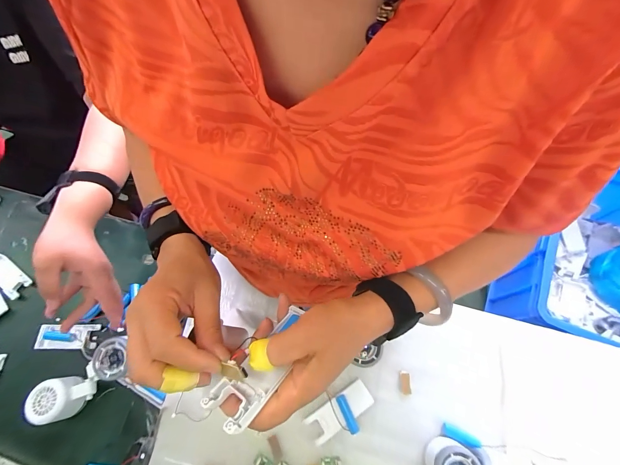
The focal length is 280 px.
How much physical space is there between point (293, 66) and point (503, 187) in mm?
144

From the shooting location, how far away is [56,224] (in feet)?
1.333

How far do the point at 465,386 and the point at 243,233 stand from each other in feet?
1.362

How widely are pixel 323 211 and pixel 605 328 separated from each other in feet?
2.591

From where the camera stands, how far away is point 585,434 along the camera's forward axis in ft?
1.296

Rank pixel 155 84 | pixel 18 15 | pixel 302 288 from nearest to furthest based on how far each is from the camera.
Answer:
pixel 155 84 < pixel 302 288 < pixel 18 15

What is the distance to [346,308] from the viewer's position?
21.9 centimetres

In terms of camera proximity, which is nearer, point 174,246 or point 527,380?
point 174,246

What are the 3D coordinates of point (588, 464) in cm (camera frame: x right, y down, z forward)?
(37.6, 31.3, 38.0)

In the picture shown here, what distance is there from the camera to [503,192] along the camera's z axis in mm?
175

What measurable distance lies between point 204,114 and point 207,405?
20.4cm

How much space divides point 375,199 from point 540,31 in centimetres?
10.9

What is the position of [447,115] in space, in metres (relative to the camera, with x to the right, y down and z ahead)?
(0.069, -0.059, 0.141)

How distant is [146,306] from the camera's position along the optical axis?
0.692ft

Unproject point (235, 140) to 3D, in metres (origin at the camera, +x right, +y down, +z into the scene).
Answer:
(-0.051, -0.063, 0.192)

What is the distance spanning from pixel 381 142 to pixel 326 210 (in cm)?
6.6

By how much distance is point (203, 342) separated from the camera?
21.9 centimetres

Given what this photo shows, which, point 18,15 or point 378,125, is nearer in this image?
point 378,125

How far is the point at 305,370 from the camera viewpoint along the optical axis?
201 millimetres

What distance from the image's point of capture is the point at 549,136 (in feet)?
0.472

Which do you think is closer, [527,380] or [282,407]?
[282,407]

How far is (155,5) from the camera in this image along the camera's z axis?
0.163m

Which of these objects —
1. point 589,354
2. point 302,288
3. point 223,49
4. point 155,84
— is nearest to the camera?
point 223,49
